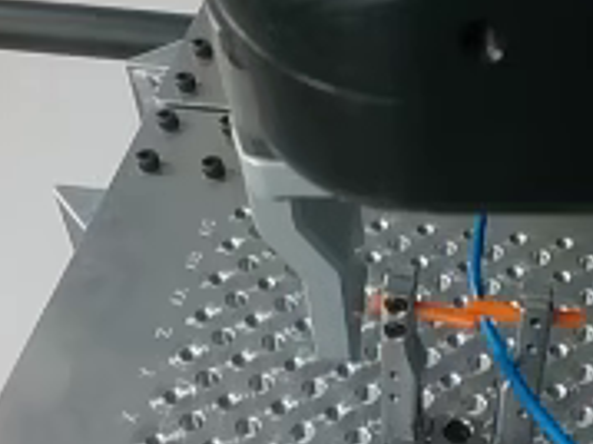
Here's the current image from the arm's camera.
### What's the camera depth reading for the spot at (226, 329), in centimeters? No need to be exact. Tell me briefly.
The spot at (226, 329) is at a depth of 40 cm.

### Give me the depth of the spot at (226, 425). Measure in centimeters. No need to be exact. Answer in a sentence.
From the viewpoint of this photo, the spot at (226, 425) is 37 cm away.

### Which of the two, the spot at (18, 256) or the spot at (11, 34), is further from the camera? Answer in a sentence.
Between the spot at (18, 256) and the spot at (11, 34), the more distant from the lens is the spot at (18, 256).

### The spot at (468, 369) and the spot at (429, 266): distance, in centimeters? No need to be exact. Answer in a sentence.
The distance of the spot at (468, 369) from the spot at (429, 266) is about 6 cm.

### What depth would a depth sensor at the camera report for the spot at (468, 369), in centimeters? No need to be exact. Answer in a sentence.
From the viewpoint of this photo, the spot at (468, 369) is 37 cm away.

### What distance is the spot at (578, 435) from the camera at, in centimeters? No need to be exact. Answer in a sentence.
In camera coordinates, the spot at (578, 435) has a depth of 35 cm.

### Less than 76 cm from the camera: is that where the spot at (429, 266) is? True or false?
true

